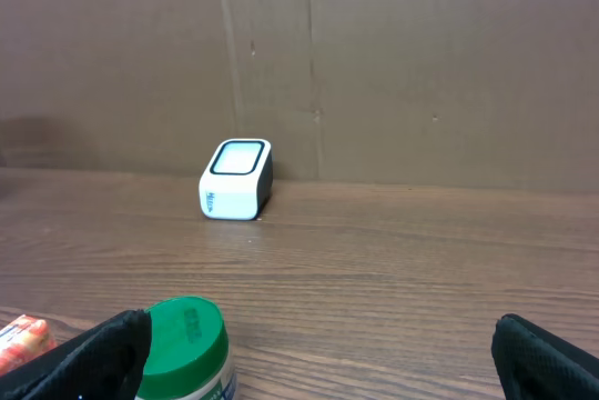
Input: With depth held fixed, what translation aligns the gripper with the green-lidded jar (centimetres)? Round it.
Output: 8 centimeters to the left and 11 centimeters down
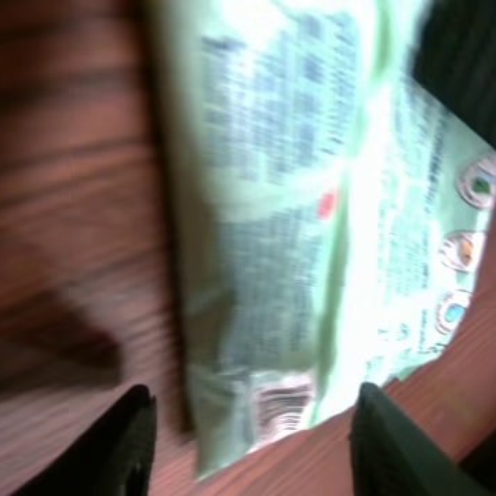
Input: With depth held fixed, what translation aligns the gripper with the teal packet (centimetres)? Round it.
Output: 2 centimeters to the right and 5 centimeters up
